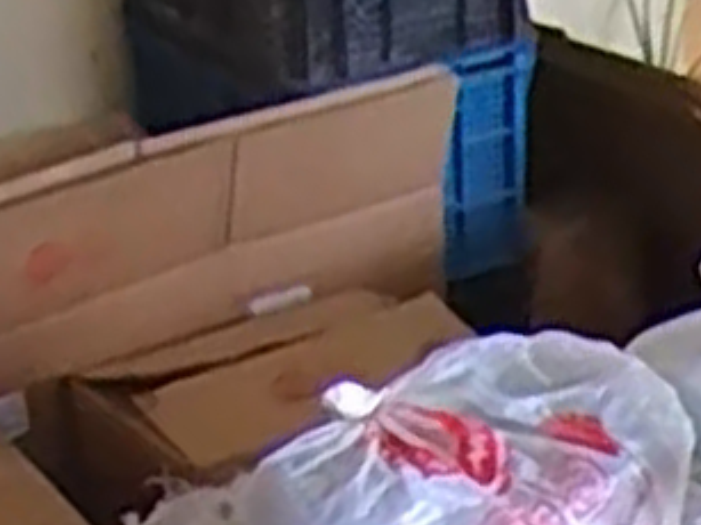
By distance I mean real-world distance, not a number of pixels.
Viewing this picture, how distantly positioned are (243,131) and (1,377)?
1.465 ft

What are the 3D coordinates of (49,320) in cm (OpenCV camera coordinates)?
(-33.2, 6.5, 181.6)

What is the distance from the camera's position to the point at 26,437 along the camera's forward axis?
1.847 m

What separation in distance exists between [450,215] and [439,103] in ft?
0.566

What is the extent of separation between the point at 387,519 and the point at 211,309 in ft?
4.688

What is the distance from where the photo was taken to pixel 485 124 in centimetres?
229.0

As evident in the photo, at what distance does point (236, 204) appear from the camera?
6.622 feet

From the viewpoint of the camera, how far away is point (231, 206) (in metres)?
2.010

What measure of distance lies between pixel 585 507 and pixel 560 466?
1.9cm

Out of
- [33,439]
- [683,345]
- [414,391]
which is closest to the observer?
[414,391]

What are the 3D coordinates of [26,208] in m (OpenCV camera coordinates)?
(-0.349, -0.057, 1.785)

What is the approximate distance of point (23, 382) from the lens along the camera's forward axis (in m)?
1.829

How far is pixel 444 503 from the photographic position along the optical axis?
620 millimetres

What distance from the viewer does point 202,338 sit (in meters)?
1.993

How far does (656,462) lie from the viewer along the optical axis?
2.114 feet

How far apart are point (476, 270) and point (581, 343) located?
5.481ft

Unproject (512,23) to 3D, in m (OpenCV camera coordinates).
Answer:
(0.233, -0.341, 2.344)

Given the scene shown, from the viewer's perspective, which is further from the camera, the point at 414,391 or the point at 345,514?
the point at 414,391

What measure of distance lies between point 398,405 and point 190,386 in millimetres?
1134

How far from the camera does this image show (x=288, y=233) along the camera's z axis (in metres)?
2.112

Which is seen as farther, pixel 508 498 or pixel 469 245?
pixel 469 245

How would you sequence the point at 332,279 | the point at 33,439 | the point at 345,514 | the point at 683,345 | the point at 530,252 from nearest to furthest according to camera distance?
the point at 345,514 → the point at 683,345 → the point at 33,439 → the point at 332,279 → the point at 530,252
